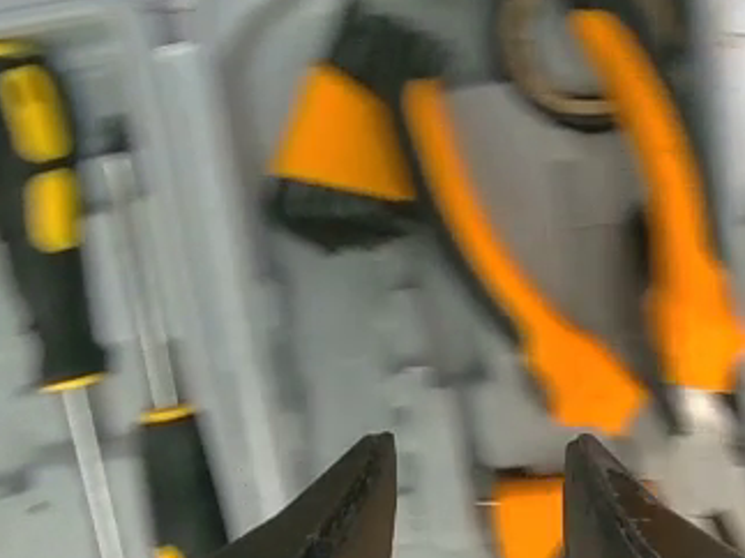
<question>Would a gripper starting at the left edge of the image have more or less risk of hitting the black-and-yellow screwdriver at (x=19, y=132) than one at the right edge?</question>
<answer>More</answer>
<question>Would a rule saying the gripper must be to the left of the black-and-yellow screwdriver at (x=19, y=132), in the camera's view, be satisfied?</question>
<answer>No</answer>
